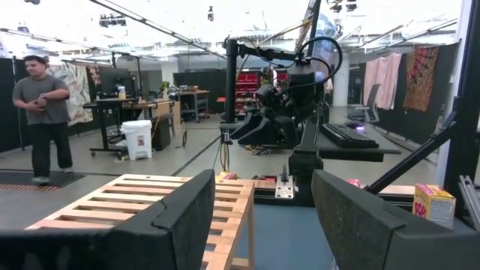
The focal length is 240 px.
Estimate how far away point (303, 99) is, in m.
0.525
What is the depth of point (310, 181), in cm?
66.9
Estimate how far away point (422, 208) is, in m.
0.472
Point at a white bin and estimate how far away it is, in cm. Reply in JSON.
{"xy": [136, 130], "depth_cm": 368.7}
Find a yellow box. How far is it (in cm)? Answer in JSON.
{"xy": [433, 202], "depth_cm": 44.4}
